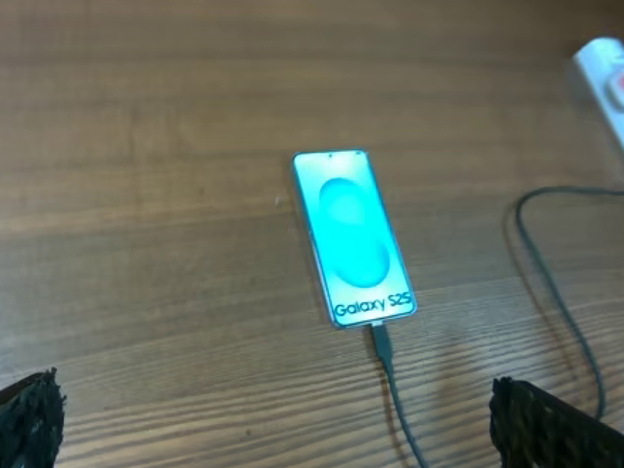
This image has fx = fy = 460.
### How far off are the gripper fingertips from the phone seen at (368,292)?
26.0 cm

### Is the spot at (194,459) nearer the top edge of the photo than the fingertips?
no

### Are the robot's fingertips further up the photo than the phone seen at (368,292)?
no

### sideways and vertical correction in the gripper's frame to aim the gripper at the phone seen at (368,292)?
6.2 cm to the right and 11.8 cm down

